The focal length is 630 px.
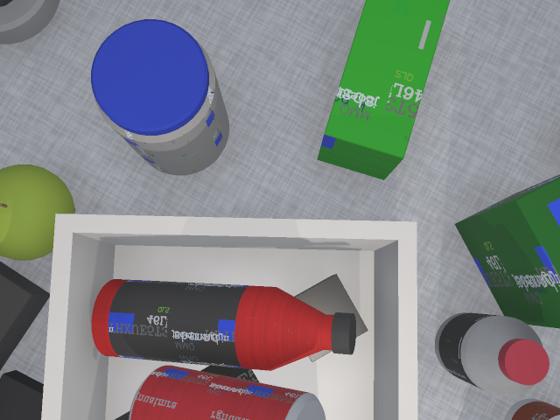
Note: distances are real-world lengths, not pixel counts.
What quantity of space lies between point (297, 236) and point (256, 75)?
0.672 ft

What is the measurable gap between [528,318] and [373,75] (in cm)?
23.1

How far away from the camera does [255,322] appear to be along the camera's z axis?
454 mm

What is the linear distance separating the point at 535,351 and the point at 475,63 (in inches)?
11.32

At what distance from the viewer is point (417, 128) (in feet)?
1.922

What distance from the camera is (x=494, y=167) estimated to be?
581mm

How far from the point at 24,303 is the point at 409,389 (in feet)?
1.036

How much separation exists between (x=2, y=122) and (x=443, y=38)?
0.421m

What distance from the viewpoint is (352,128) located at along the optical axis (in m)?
0.489

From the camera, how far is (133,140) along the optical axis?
0.453 m

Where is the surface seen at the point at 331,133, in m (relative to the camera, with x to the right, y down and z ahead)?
(0.040, -0.059, 0.488)

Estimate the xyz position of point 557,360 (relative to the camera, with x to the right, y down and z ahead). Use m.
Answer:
(0.245, 0.132, 0.558)

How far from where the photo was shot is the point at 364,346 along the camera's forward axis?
557 mm

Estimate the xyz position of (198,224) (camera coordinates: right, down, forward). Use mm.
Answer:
(-59, 10, 454)

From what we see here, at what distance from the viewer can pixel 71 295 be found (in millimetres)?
453

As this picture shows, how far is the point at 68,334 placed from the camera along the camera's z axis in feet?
1.473

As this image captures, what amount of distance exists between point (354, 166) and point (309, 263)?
3.77 inches

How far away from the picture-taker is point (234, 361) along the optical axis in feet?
1.531

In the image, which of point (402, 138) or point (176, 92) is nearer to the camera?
point (176, 92)
